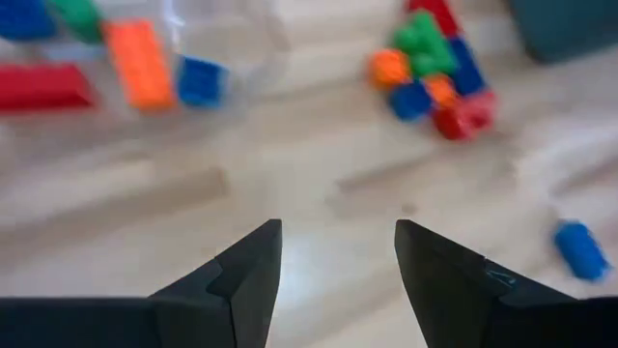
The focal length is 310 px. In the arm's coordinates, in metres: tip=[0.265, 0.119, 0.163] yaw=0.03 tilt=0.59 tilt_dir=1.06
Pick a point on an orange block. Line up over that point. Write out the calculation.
Orange block: pixel (136, 51)
Where the gripper would land: (260, 228)
Offset right in the image ≈ -0.099 m
Offset up in the image ≈ 0.130 m
Image right, in the arm's axes = (cos(yaw), sin(yaw)) = (cos(0.03), sin(0.03)) = (1.000, 0.030)
Image up, in the arm's axes = (-sin(yaw), cos(yaw)) = (-0.030, 1.000)
Move = offset right × image right + offset up × image up = -0.099 × (1.000, 0.030) + 0.130 × (-0.030, 1.000) = (-0.103, 0.127) m
Goal = tip + move = (0.265, 0.119) + (-0.103, 0.127) = (0.162, 0.246) m
Distance to move = √((-0.103)² + 0.127²) = 0.164 m
Lined up before the move (within 0.02 m)? 0.164 ≥ 0.02, so no
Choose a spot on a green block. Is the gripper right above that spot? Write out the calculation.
Green block: pixel (84, 20)
Where the gripper would land: (260, 228)
Offset right in the image ≈ -0.132 m
Offset up in the image ≈ 0.143 m
Image right, in the arm's axes = (cos(yaw), sin(yaw)) = (cos(0.03), sin(0.03)) = (1.000, 0.030)
Image up, in the arm's axes = (-sin(yaw), cos(yaw)) = (-0.030, 1.000)
Move = offset right × image right + offset up × image up = -0.132 × (1.000, 0.030) + 0.143 × (-0.030, 1.000) = (-0.136, 0.139) m
Goal = tip + move = (0.265, 0.119) + (-0.136, 0.139) = (0.129, 0.258) m
Distance to move = √((-0.136)² + 0.139²) = 0.194 m
Lined up (within 0.02 m)? 0.194 ≥ 0.02, so no
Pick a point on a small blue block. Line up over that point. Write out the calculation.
Small blue block: pixel (577, 246)
Where the gripper would land: (260, 228)
Offset right in the image ≈ 0.360 m
Offset up in the image ≈ -0.024 m
Image right, in the arm's axes = (cos(yaw), sin(yaw)) = (cos(0.03), sin(0.03)) = (1.000, 0.030)
Image up, in the arm's axes = (-sin(yaw), cos(yaw)) = (-0.030, 1.000)
Move = offset right × image right + offset up × image up = 0.360 × (1.000, 0.030) + (-0.024) × (-0.030, 1.000) = (0.361, -0.013) m
Goal = tip + move = (0.265, 0.119) + (0.361, -0.013) = (0.626, 0.106) m
Distance to move = √(0.361² + (-0.013)²) = 0.361 m
Lined up before the move (within 0.02 m)? 0.361 ≥ 0.02, so no
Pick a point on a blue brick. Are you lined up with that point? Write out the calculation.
Blue brick: pixel (468, 81)
Where the gripper would land: (260, 228)
Offset right in the image ≈ 0.212 m
Offset up in the image ≈ 0.152 m
Image right, in the arm's axes = (cos(yaw), sin(yaw)) = (cos(0.03), sin(0.03)) = (1.000, 0.030)
Image up, in the arm's axes = (-sin(yaw), cos(yaw)) = (-0.030, 1.000)
Move = offset right × image right + offset up × image up = 0.212 × (1.000, 0.030) + 0.152 × (-0.030, 1.000) = (0.207, 0.158) m
Goal = tip + move = (0.265, 0.119) + (0.207, 0.158) = (0.472, 0.277) m
Distance to move = √(0.207² + 0.158²) = 0.260 m
Lined up (within 0.02 m)? 0.260 ≥ 0.02, so no
